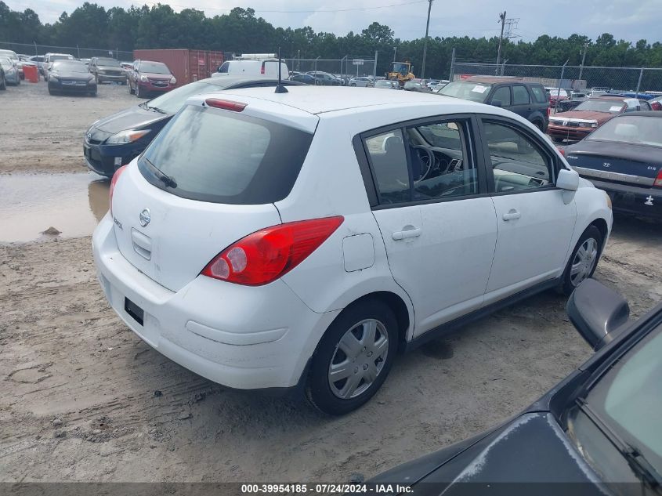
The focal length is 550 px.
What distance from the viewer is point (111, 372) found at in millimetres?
3504

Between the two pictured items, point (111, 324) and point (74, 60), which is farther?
point (74, 60)

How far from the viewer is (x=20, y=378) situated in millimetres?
3379

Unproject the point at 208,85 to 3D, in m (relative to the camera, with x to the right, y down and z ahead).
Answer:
(-1.92, -2.55, 8.62)

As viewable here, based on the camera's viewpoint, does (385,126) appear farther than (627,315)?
Yes

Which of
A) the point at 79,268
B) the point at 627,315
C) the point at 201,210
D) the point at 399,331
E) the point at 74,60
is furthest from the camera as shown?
the point at 74,60

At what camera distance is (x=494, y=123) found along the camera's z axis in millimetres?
3986

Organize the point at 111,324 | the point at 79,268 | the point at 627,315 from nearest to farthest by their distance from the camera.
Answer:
the point at 627,315
the point at 111,324
the point at 79,268

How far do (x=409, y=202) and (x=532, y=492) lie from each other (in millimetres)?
2042

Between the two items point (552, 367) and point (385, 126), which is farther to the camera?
point (552, 367)

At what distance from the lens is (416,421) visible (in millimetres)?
3232

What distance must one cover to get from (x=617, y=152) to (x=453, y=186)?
16.2 feet

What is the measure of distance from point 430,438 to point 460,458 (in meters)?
1.51

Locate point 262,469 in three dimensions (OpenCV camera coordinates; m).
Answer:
(-0.35, 1.13, 2.79)

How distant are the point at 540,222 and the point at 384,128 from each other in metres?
1.64

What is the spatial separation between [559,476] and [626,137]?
7.87 metres

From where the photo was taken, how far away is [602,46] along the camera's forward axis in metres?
69.9

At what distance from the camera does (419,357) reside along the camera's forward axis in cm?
393

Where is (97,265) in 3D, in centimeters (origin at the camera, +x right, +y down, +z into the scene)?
(-146, 11, 341)

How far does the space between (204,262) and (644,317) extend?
6.24 feet

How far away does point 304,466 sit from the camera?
9.30 feet

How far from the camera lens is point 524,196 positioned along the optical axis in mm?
4012

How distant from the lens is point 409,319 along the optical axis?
3340 millimetres
